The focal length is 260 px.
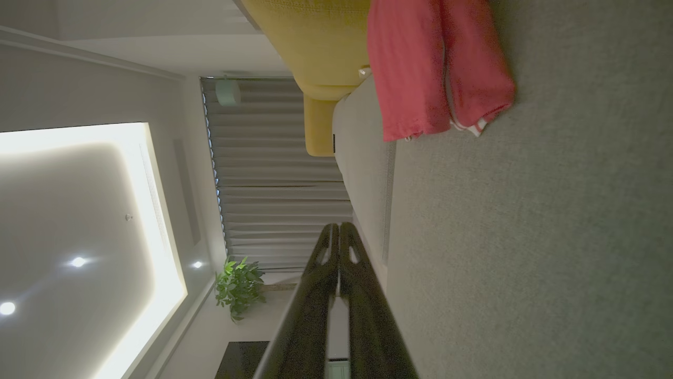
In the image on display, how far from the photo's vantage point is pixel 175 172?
3.354 meters

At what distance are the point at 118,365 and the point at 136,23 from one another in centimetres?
284.4

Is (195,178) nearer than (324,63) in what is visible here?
No

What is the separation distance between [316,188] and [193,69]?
2.145 m

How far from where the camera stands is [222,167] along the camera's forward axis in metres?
3.846

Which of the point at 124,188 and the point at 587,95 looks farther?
the point at 124,188

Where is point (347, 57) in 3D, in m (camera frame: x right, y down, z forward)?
(0.031, -0.441, 0.743)

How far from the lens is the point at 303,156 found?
385.4cm

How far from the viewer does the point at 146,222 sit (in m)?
2.940

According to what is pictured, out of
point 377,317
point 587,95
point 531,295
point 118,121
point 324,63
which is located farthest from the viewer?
point 118,121

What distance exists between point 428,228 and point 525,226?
0.118 metres

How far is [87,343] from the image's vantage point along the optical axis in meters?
2.077

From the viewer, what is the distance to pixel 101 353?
2219mm

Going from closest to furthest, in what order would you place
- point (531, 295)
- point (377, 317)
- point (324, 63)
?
point (377, 317), point (531, 295), point (324, 63)

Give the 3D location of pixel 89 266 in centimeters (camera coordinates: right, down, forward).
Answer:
(-217.2, 49.6, 218.3)

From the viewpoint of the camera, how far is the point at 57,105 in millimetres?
1782

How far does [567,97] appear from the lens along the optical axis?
120mm

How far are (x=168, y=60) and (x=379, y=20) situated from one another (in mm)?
2897

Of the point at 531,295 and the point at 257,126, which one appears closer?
the point at 531,295

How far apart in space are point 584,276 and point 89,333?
3.174 meters

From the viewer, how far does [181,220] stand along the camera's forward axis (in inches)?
137.72

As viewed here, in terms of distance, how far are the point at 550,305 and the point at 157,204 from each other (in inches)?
143.29

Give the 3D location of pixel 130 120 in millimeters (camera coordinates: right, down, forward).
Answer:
(-2076, -903, 2538)
